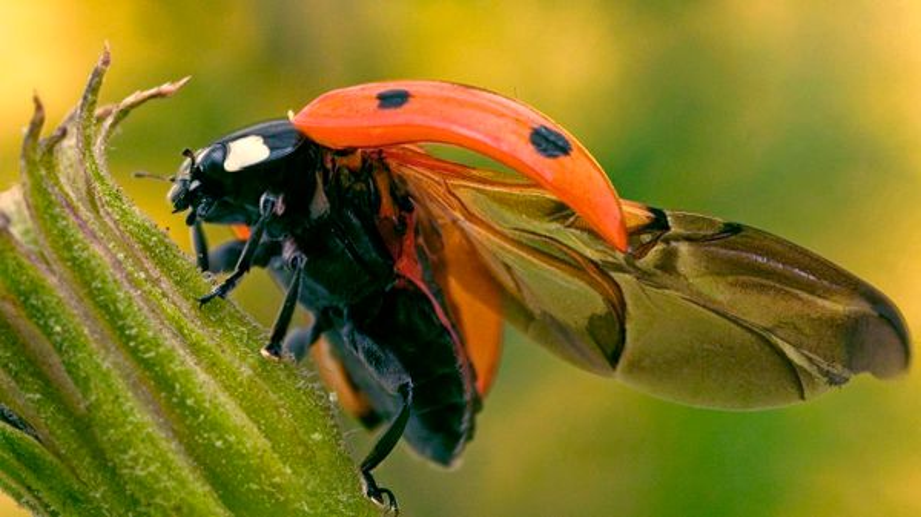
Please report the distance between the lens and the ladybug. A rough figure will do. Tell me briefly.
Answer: The range from the camera to the ladybug is 4 cm.
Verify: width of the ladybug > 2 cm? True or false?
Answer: false
